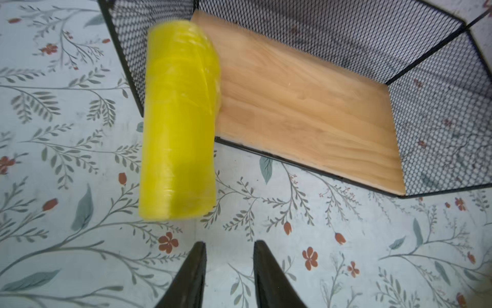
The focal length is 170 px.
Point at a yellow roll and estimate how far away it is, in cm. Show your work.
Location: (178, 120)
Opposite edges: (144, 119), (214, 122)
Size in pixels = √((214 − 144)² + (122 − 119)²) = 70 px
Physical size ≈ 4.5 cm
Distance from the camera = focal length × physical size ÷ size in pixels = 170 × 4.5 ÷ 70 = 10.9 cm
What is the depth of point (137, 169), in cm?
14.8
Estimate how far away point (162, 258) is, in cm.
13.0
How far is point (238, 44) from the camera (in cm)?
20.4
